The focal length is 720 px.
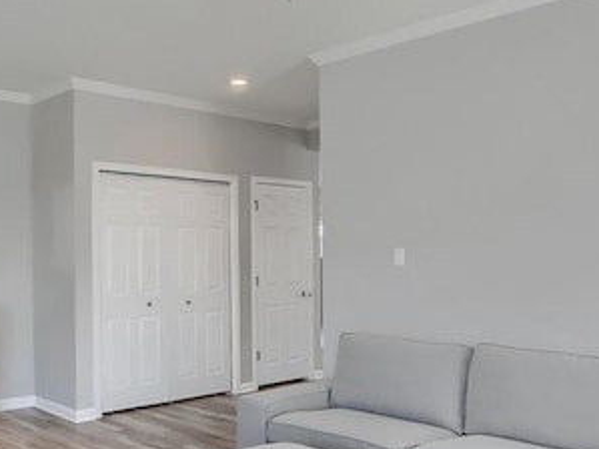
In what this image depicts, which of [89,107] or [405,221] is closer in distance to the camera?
[405,221]

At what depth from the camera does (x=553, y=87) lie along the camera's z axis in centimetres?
386

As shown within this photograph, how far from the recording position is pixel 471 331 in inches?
162

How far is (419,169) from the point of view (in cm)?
437

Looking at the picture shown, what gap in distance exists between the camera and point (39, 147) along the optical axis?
5.61 metres

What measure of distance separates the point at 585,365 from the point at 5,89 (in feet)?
14.6

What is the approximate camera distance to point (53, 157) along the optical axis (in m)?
5.45

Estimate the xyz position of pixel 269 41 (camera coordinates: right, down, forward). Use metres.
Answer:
(-0.20, -1.14, 4.50)

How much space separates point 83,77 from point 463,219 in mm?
2869

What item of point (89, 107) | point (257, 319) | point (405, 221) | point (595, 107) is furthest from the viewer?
point (257, 319)

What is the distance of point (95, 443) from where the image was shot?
4.59 meters

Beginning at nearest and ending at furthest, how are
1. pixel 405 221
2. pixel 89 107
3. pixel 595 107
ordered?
pixel 595 107 < pixel 405 221 < pixel 89 107

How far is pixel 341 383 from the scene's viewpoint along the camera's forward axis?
414cm

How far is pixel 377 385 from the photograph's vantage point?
3991 millimetres

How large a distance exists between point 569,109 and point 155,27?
2.26 m

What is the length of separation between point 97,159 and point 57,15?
170 centimetres

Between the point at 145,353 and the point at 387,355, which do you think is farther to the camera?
the point at 145,353

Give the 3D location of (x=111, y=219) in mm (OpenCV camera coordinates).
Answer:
(-1489, -40, 5504)

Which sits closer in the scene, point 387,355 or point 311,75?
point 387,355

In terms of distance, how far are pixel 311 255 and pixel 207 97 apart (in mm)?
2096

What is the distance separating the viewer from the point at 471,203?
13.6ft

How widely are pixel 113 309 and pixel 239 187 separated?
1.69 metres

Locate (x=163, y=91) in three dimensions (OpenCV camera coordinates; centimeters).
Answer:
(-110, -107, 565)
